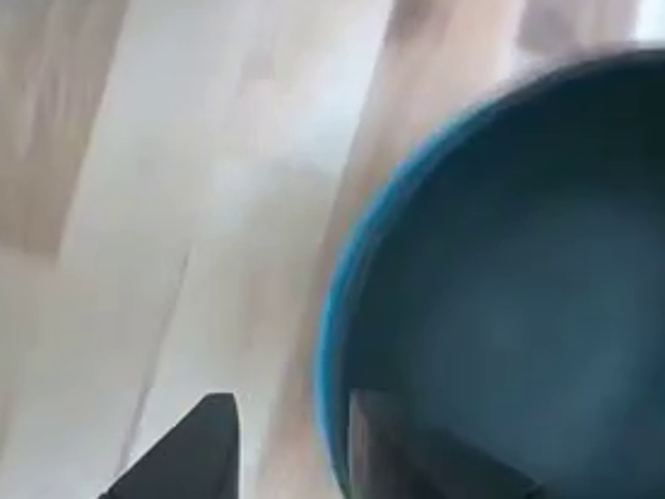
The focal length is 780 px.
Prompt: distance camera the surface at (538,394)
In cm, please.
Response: 25.0 cm.

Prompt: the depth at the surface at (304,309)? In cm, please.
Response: 27.3 cm.

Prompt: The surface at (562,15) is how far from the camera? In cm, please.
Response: 28.5 cm.

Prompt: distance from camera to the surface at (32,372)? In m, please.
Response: 0.261 m.

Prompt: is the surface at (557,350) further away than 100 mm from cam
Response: Yes.

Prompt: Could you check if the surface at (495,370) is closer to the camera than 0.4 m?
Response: Yes.

